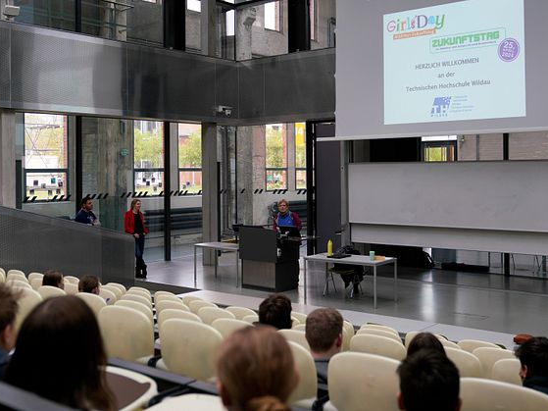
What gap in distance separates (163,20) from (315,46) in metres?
3.33

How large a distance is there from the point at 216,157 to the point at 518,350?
11.0m

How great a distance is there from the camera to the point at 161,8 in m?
13.9

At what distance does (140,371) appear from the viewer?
2.69 m

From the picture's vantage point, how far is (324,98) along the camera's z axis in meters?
12.7

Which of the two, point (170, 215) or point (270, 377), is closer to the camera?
point (270, 377)

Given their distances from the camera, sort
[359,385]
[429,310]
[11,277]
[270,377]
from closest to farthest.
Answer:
1. [270,377]
2. [359,385]
3. [11,277]
4. [429,310]

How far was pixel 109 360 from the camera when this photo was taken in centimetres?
281

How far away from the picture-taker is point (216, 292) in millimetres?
10400

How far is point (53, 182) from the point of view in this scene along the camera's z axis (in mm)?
12230

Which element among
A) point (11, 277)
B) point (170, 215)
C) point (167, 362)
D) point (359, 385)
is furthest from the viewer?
point (170, 215)

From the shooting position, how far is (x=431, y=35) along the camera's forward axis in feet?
33.3

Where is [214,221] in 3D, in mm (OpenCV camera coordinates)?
(-1287, 338, 13826)

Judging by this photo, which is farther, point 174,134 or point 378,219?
point 174,134

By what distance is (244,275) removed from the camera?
36.4 ft

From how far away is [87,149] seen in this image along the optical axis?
1292cm

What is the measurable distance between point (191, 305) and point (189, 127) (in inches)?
354

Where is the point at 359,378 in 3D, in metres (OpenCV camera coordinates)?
(0.39, 0.78, 2.90)

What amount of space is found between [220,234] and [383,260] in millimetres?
6073

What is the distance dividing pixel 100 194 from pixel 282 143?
421 cm

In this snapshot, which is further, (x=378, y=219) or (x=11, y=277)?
(x=378, y=219)

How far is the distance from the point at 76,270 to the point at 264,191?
18.5ft

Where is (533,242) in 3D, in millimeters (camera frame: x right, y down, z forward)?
(3967, 569, 9758)
